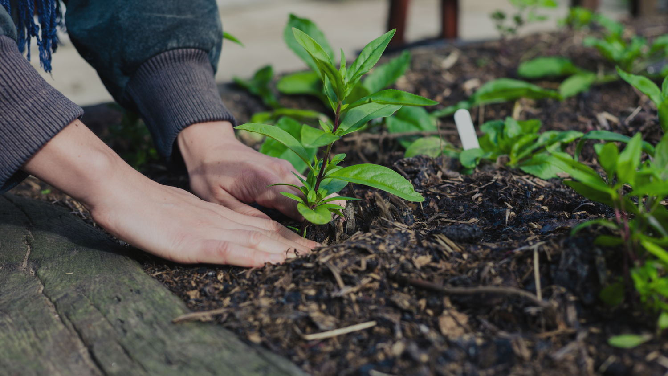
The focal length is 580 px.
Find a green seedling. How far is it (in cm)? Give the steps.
Position in the image: (339, 128)
Edge pixels: (321, 223), (371, 41)
Span in the image = √((371 - 321)² + (223 - 41)²) = 189 px
Real span ≈ 13.5 cm
Depth = focal length × real span / span in the image = 580 × 13.5 / 189 = 41.4 cm
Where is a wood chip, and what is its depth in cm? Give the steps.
Position in the image: (335, 331)
Edge pixels: (299, 336), (376, 324)
Span in the image = √((376 - 299)² + (336 - 324)²) = 78 px
Real span ≈ 4.8 cm
Depth = focal length × real span / span in the image = 580 × 4.8 / 78 = 35.7 cm
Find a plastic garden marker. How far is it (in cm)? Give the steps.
Position in the image: (466, 129)
Edge pixels: (460, 109), (471, 148)
Span in the image = √((471 - 460)² + (148 - 109)²) = 41 px
Real span ≈ 4.3 cm
Depth = focal length × real span / span in the image = 580 × 4.3 / 41 = 60.8 cm
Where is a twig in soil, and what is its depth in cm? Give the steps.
Position in the image: (478, 290)
Edge pixels: (395, 277), (554, 302)
Span in the image = √((554 - 395)² + (302 - 277)²) = 161 px
Real span ≈ 10.0 cm
Depth = focal length × real span / span in the image = 580 × 10.0 / 161 = 36.0 cm
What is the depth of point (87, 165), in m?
0.43
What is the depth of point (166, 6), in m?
0.59
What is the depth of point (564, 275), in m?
0.37
